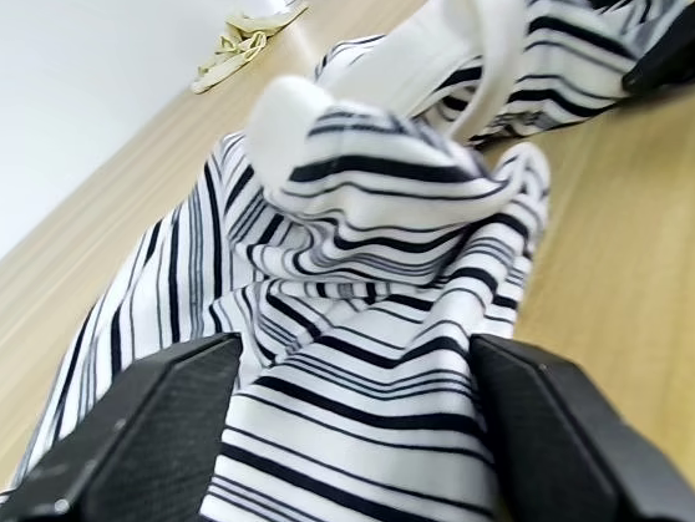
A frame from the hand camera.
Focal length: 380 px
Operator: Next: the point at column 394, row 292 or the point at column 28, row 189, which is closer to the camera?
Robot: The point at column 394, row 292
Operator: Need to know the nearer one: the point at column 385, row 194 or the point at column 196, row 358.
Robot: The point at column 196, row 358
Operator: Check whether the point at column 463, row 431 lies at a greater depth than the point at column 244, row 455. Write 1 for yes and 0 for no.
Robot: 0
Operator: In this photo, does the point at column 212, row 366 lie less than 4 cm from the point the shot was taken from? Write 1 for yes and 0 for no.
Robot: 0
